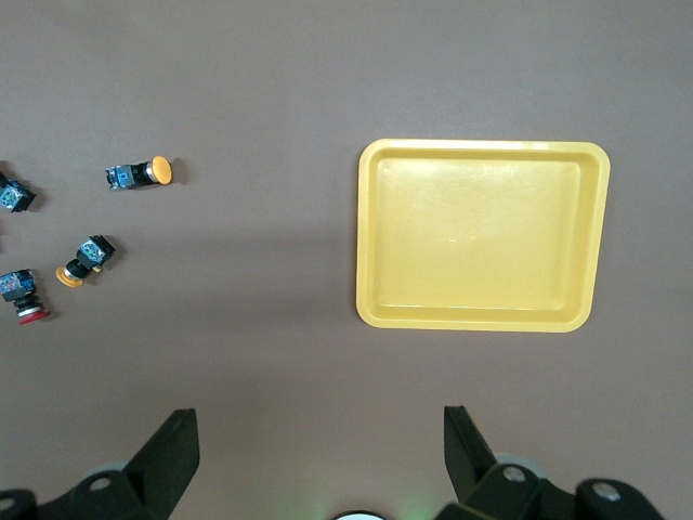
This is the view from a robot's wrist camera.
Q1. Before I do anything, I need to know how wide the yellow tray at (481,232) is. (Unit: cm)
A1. 33.7 centimetres.

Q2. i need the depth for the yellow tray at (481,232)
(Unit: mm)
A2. 600 millimetres.

